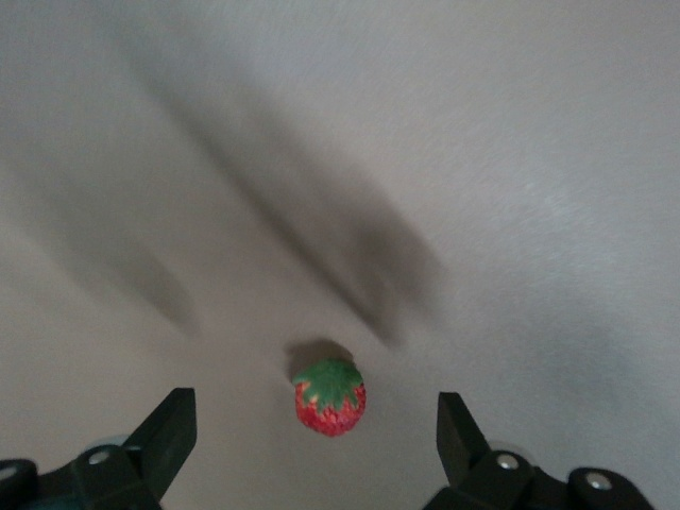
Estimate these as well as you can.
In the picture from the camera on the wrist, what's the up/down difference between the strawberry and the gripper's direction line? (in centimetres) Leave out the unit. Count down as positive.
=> -0.6
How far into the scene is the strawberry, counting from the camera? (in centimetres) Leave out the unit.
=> 17.6
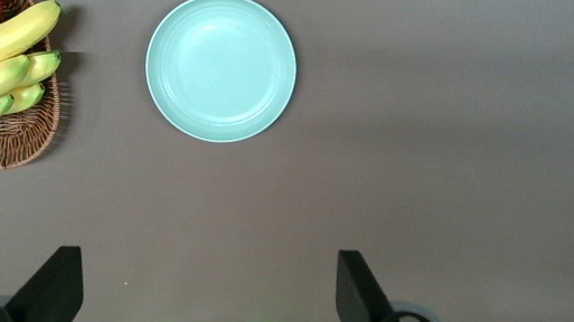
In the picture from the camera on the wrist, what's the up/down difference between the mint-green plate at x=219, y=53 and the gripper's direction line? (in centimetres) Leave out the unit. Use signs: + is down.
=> -10.3
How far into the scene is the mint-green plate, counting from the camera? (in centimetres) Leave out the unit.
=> 59.1
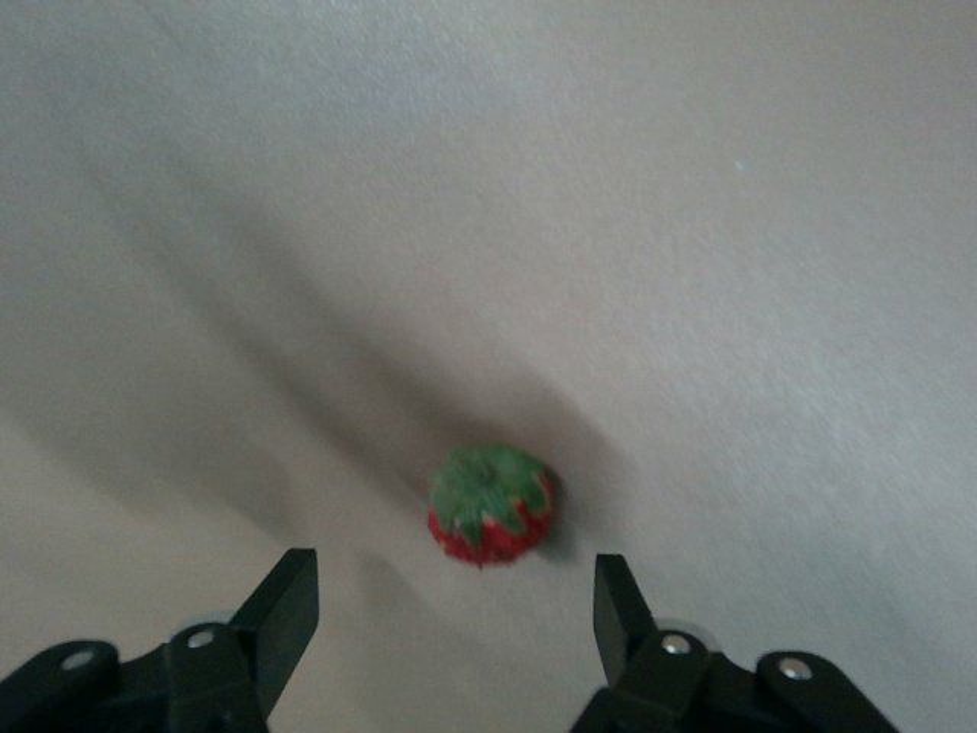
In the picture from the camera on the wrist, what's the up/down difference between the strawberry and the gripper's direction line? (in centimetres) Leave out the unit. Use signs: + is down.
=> -2.7
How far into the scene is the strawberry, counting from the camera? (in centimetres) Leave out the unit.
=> 15.3
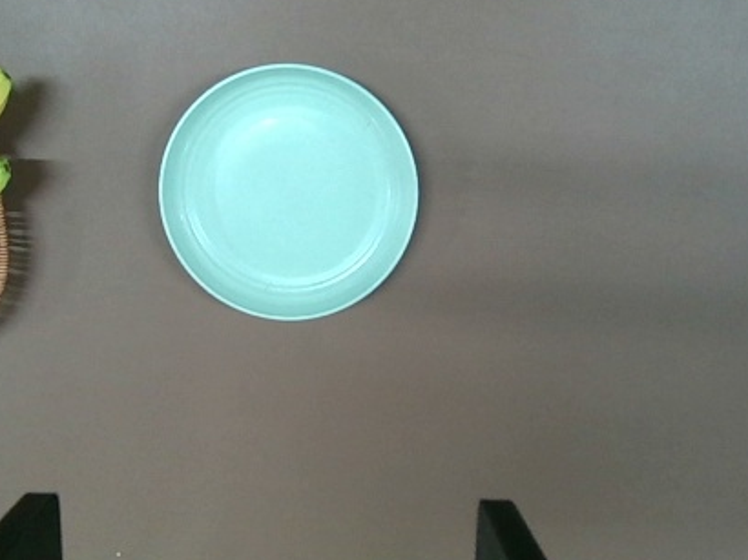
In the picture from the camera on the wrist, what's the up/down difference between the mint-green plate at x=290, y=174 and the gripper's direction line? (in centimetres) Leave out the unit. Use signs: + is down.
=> -10.5
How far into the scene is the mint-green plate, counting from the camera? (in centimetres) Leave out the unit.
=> 56.1
